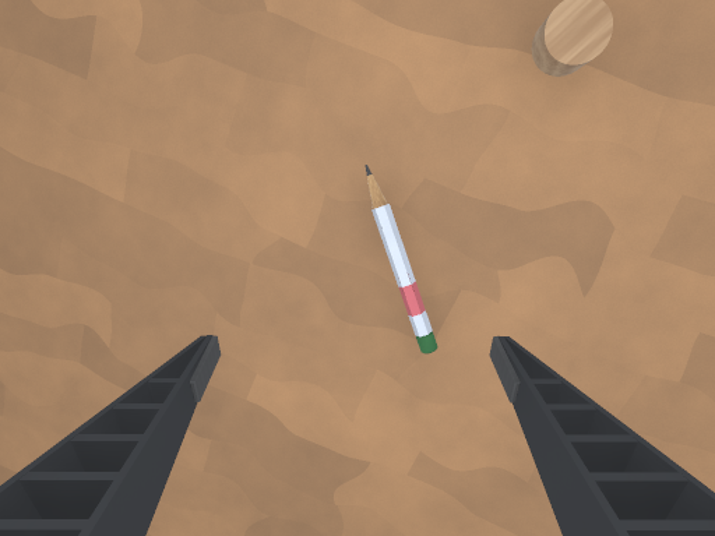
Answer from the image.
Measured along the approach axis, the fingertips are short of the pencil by 11.4 cm.
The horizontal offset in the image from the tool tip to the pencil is 2.6 cm to the right.
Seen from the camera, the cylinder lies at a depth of 18.4 cm.
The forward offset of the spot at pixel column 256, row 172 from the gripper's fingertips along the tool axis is 15.0 cm.
